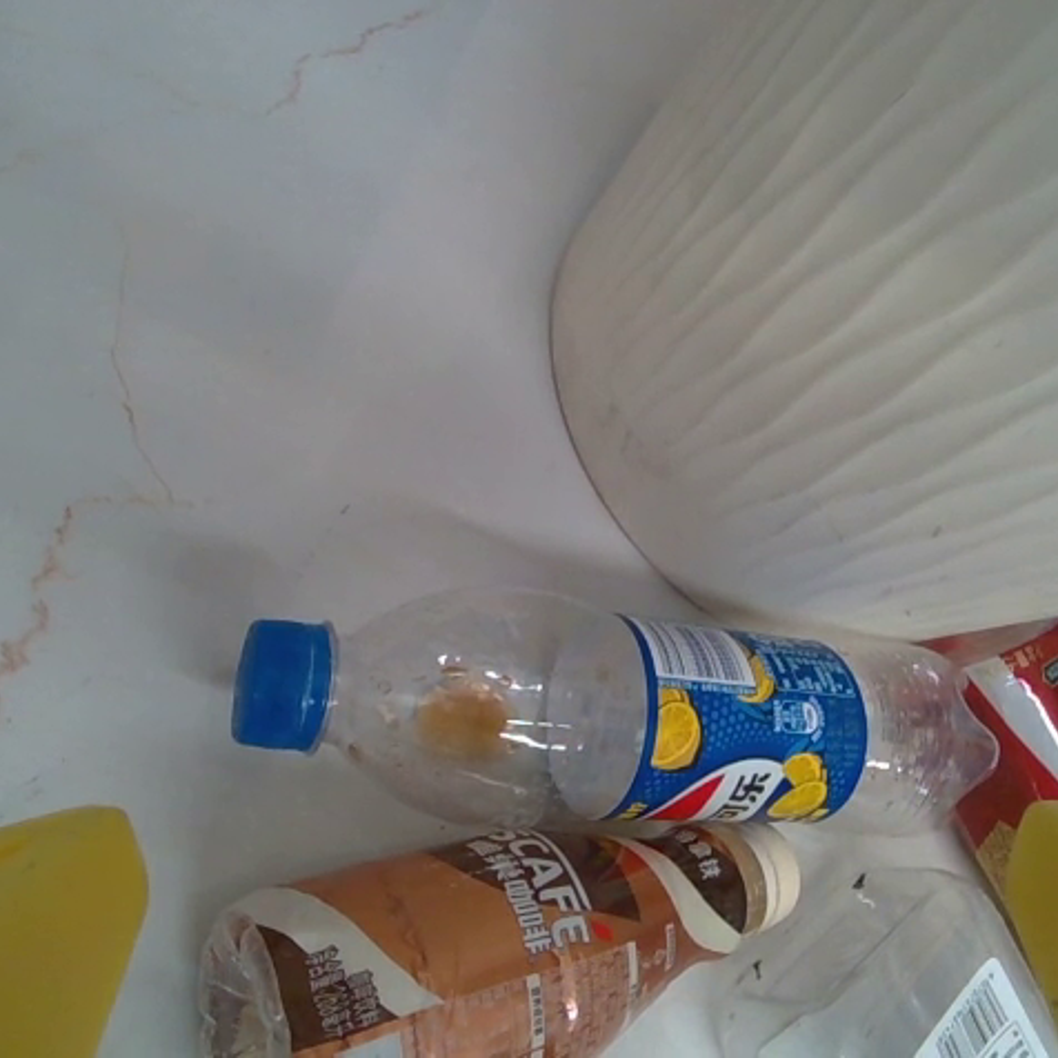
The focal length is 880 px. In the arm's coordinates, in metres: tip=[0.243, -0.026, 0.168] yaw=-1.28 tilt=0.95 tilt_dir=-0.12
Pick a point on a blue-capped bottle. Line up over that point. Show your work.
Blue-capped bottle: pixel (561, 725)
Going straight down, the gripper lands at: (309, 870)
Gap right in the picture: about 0.056 m
Gap up in the picture: about 0.033 m
Picture right, in the arm's axes = (cos(yaw), sin(yaw)) = (cos(-1.28), sin(-1.28)) = (0.287, -0.958)
Picture up, in the arm's axes = (-sin(yaw), cos(yaw)) = (0.958, 0.287)
Move = gap right * picture right + gap up * picture up = 0.056 * (0.287, -0.958) + 0.033 * (0.958, 0.287) = (0.048, -0.044) m
Target = tip + move = (0.243, -0.026) + (0.048, -0.044) = (0.291, -0.070) m
Distance to move = sqrt(0.048^2 + (-0.044)^2) = 0.065 m
Already lined up (within 0.02 m)? 0.065 >= 0.02, so no
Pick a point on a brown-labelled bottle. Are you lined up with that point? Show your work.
Brown-labelled bottle: pixel (494, 947)
Going straight down, the gripper lands at: (309, 870)
Gap right in the picture: about 0.037 m
Gap up in the picture: about -0.016 m
Picture right, in the arm's axes = (cos(yaw), sin(yaw)) = (cos(-1.28), sin(-1.28)) = (0.287, -0.958)
Picture up, in the arm's axes = (-sin(yaw), cos(yaw)) = (0.958, 0.287)
Move = gap right * picture right + gap up * picture up = 0.037 * (0.287, -0.958) + (-0.016) * (0.958, 0.287) = (-0.005, -0.040) m
Target = tip + move = (0.243, -0.026) + (-0.005, -0.040) = (0.238, -0.066) m
Distance to move = sqrt((-0.005)^2 + (-0.040)^2) = 0.040 m
Lined up (within 0.02 m)? 0.040 >= 0.02, so no
